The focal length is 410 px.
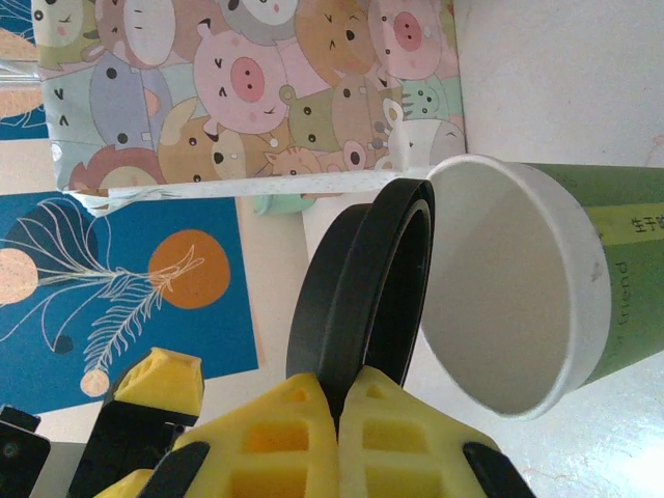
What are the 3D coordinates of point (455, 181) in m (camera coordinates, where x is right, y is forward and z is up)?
(0.041, 0.133, 0.022)

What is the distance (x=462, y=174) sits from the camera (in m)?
0.130

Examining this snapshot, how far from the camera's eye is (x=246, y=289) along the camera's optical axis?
860 mm

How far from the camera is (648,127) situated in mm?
179

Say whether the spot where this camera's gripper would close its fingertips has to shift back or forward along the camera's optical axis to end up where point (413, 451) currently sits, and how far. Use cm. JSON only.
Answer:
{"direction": "back", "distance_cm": 2.6}

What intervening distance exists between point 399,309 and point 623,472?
16.5 centimetres

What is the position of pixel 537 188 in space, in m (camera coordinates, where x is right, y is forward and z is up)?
(0.054, 0.106, 0.016)

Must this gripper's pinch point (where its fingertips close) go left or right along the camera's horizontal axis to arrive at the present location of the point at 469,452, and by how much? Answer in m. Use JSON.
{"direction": "right", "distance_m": 0.019}

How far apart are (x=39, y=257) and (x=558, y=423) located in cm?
87.5

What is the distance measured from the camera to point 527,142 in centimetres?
24.7

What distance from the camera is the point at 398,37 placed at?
11.33 inches

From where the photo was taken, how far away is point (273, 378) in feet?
2.788

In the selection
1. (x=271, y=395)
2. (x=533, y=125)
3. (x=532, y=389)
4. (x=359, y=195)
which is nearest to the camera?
(x=271, y=395)

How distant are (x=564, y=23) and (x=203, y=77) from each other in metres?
0.201

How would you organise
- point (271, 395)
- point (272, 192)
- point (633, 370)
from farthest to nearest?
point (272, 192) > point (633, 370) > point (271, 395)

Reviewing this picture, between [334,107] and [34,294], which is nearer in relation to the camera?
[334,107]

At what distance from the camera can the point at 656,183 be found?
0.419 ft

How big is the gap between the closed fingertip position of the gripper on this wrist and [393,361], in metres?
0.071

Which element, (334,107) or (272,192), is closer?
(334,107)

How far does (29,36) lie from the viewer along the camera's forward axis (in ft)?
2.298

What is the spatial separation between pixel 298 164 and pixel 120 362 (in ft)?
2.318

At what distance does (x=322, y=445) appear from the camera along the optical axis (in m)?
0.062

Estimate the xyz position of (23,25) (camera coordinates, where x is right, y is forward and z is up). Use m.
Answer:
(-0.510, 0.674, 0.372)

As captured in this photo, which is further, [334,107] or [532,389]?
[334,107]

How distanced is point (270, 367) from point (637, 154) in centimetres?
77.4

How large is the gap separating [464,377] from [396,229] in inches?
3.41

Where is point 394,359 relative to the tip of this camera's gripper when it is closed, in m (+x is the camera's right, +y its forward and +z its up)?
(0.024, 0.066, -0.010)
